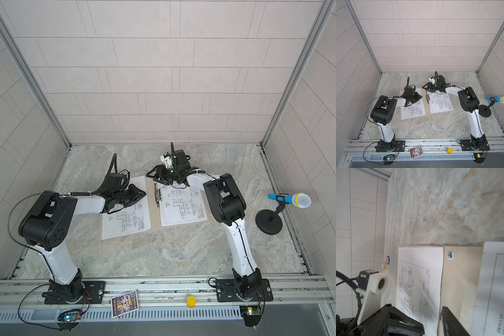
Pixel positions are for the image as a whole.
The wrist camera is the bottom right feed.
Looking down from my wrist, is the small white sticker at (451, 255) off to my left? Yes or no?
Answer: No.
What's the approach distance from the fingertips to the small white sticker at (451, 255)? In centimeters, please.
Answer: 6.7 centimeters along the approach axis.
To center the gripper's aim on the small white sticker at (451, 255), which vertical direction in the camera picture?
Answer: Go up.
